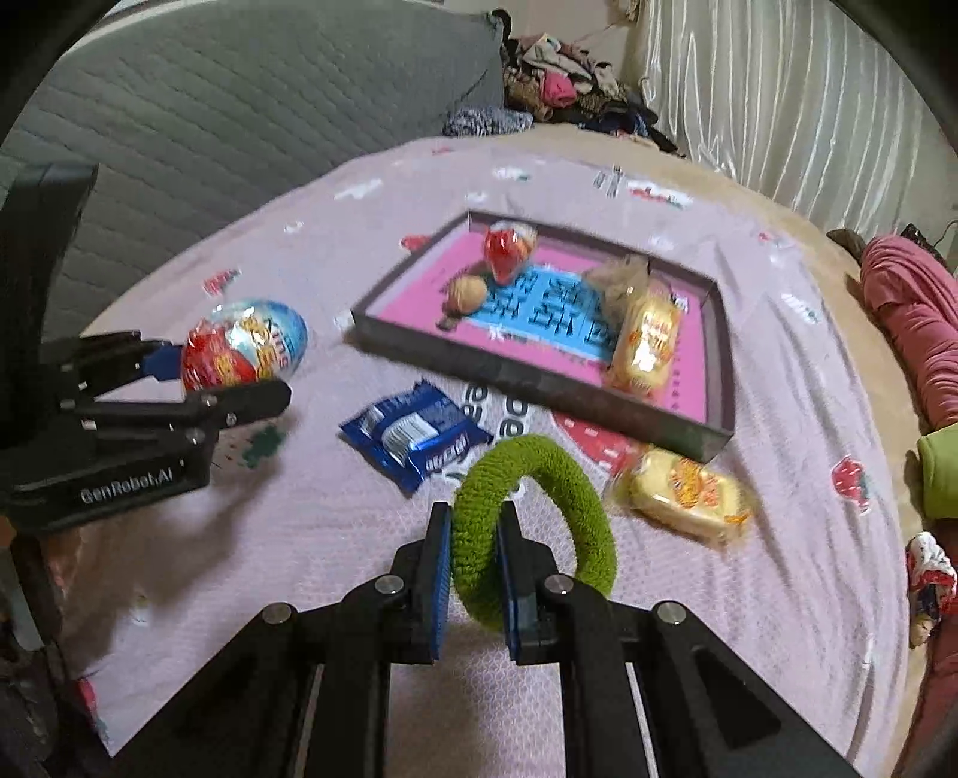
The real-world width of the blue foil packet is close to 0.062 meters.
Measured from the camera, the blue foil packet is 0.210 meters away.
